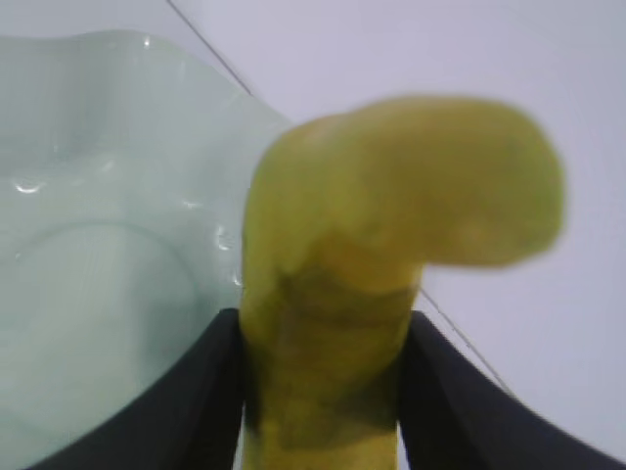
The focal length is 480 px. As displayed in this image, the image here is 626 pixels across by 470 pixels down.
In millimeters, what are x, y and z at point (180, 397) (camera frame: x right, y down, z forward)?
(-22, 29, 80)

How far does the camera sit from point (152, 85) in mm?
226

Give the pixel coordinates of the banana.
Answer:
(380, 256)

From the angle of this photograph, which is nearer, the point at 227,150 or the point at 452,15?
the point at 227,150

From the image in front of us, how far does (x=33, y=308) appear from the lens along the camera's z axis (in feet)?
0.622

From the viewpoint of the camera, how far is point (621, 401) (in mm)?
518

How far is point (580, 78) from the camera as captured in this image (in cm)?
52.4

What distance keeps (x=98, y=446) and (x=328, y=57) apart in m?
0.273

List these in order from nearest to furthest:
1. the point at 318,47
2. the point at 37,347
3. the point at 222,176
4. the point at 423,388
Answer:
the point at 423,388 → the point at 37,347 → the point at 222,176 → the point at 318,47

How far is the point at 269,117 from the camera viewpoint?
26.1 centimetres

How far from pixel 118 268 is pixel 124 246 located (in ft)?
0.033

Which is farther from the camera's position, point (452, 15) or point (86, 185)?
point (452, 15)

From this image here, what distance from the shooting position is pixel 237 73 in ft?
0.852

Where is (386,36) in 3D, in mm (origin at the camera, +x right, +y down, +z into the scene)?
(52, -127, 337)

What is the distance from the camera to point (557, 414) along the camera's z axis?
432 millimetres

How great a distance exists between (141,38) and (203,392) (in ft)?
0.639

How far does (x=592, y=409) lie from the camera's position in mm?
474
